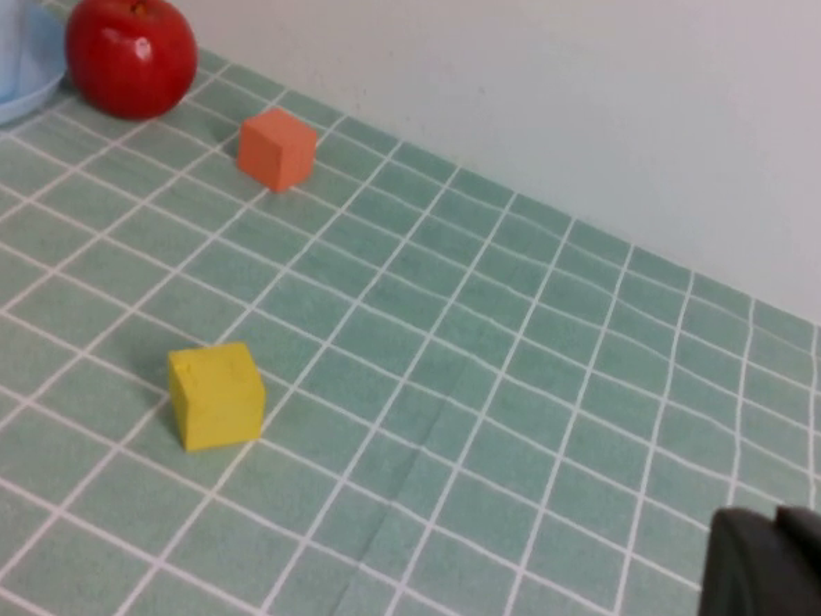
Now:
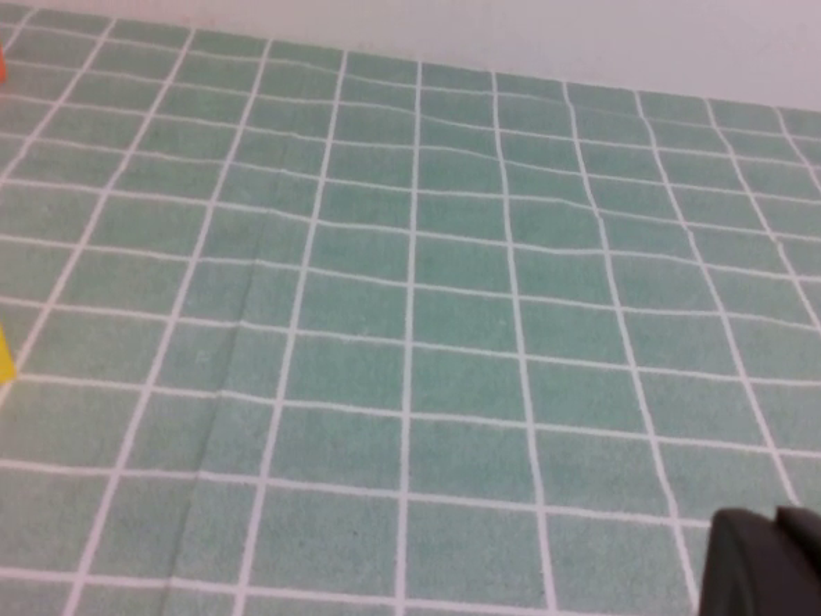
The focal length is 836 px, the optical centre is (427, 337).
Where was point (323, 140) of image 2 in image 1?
[530, 300]
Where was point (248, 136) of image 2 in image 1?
[473, 280]
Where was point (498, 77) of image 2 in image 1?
[696, 278]
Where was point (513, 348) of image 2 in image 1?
[624, 543]
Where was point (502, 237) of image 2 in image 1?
[648, 437]
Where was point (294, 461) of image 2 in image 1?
[428, 579]
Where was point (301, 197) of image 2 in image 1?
[498, 349]
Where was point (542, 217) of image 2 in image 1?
[690, 428]
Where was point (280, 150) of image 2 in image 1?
[494, 300]
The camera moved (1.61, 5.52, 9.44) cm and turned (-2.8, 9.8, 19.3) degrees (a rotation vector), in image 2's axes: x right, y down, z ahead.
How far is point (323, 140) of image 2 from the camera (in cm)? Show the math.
Same point in image 1: (530, 300)
Lens distortion: small
Without the rotation = (530, 300) rotated by (2.8, -9.8, -19.3) degrees = (364, 252)
Shift in y = 252 - 140 = 112 px
Pixels from centre = 252 - 337 = -85 px
Depth = (focal length * move down - pixels from centre * move ahead) / shift = (836 * 5.52 - (-85) * 9.44) / 112 = (4614.72 - (-802.4)) / 112 = 5417.12 / 112 = 48.4 cm
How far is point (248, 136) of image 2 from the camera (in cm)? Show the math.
Same point in image 1: (473, 280)
Lens distortion: small
Without the rotation = (473, 280) rotated by (2.8, -9.8, -19.3) degrees = (303, 251)
Shift in y = 251 - 136 = 115 px
Pixels from centre = 251 - 337 = -86 px
Depth = (focal length * move down - pixels from centre * move ahead) / shift = (836 * 5.52 - (-86) * 9.44) / 115 = (4614.72 - (-811.84)) / 115 = 5426.56 / 115 = 47.2 cm
